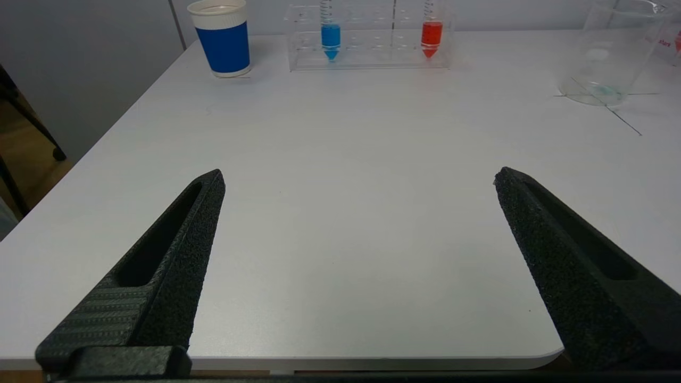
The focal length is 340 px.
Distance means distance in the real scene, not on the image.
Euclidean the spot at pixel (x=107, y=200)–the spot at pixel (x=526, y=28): 0.739 meters.
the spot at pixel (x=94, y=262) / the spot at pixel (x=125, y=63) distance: 0.677 meters.
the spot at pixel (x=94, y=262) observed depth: 0.269 meters.
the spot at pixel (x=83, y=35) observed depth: 0.733 meters.
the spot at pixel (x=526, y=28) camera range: 0.651 meters.
